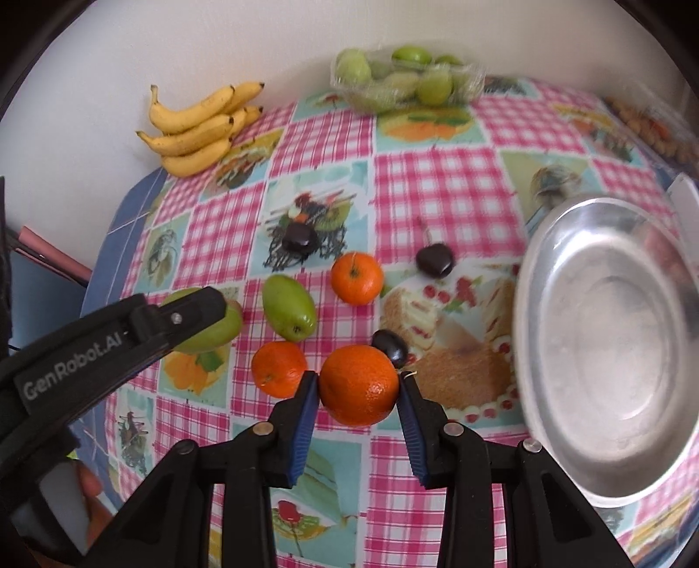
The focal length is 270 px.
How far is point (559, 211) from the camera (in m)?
0.140
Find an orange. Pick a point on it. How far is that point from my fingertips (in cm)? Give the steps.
Where the fingertips would meet: at (356, 381), depth: about 12.9 cm
Orange: at (358, 383), depth: about 10.3 cm
Forward = object depth - fingertip depth = 10.3 - 12.9 = -2.6 cm
Right of the fingertips: about 0.0 cm
Down from the fingertips: about -0.7 cm
Distance = sqrt(forward^2 + right^2 + down^2) = sqrt((-2.6)^2 + 0.0^2 + (-0.7)^2) = 2.7 cm
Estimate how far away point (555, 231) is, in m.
0.143
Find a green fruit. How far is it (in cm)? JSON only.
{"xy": [287, 302], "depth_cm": 17.9}
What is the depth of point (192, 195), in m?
0.325
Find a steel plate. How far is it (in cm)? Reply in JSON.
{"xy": [576, 375], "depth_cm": 13.6}
